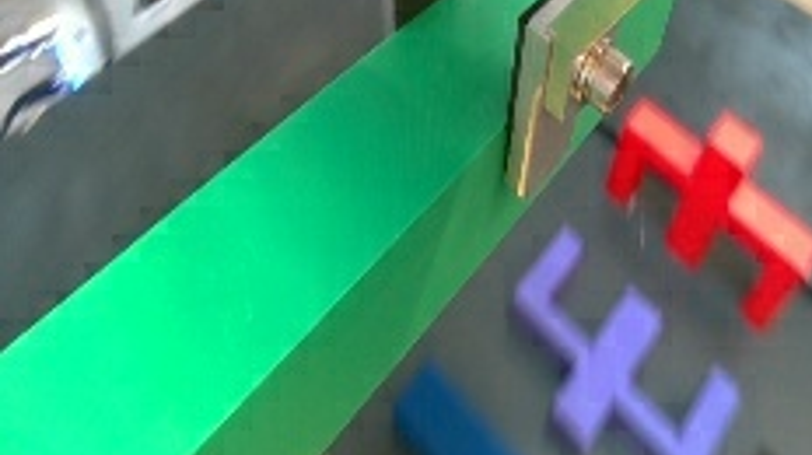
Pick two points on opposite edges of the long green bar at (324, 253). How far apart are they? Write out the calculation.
Actual size ≈ 5.4 cm
Edge pixels: (226, 171), (419, 332)
Size in pixels = √((419 − 226)² + (332 − 171)²) = 251 px
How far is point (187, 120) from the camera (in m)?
0.367
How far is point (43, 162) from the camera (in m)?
0.319
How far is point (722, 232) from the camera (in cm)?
48.6
